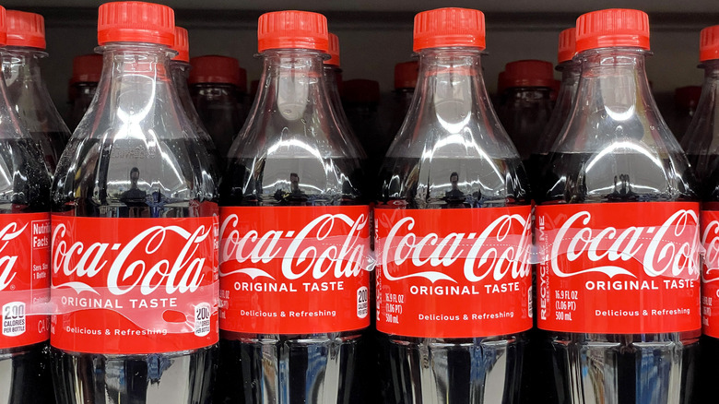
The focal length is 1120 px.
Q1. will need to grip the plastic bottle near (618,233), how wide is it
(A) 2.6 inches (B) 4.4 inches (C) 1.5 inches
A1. A

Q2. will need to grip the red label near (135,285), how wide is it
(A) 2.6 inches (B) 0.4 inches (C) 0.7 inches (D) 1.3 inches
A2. A

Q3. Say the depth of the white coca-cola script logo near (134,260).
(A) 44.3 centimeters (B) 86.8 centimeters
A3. A

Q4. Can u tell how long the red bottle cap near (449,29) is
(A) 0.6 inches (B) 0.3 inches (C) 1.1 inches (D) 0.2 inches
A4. C

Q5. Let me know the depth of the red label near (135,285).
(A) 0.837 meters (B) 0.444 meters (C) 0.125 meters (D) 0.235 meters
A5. B

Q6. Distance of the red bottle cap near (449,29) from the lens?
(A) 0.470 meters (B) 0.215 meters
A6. A

